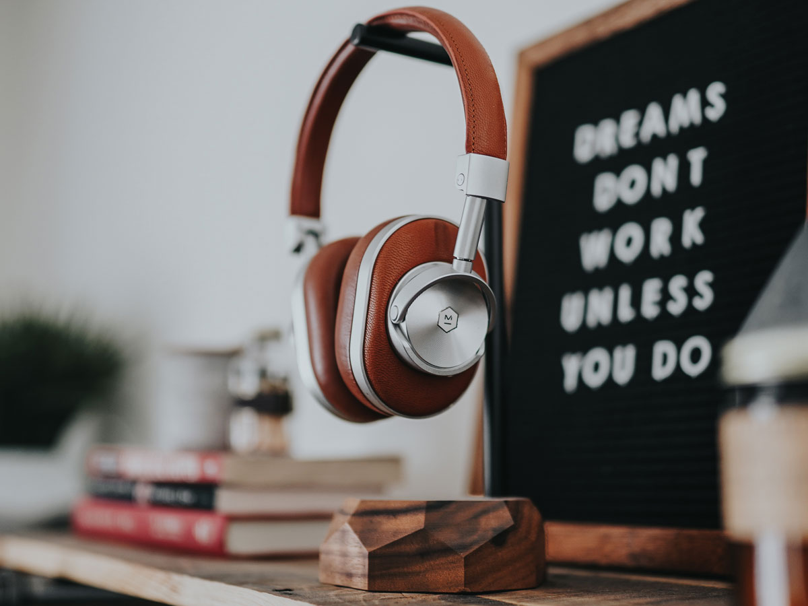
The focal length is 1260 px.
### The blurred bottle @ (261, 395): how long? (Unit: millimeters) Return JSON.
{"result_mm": 89}

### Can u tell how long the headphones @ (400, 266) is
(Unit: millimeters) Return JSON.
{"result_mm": 191}

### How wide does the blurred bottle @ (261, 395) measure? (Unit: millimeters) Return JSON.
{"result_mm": 44}

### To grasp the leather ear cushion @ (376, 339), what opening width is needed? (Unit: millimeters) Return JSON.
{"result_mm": 71}

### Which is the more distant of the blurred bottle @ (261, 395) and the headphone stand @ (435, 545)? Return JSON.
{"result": "blurred bottle"}

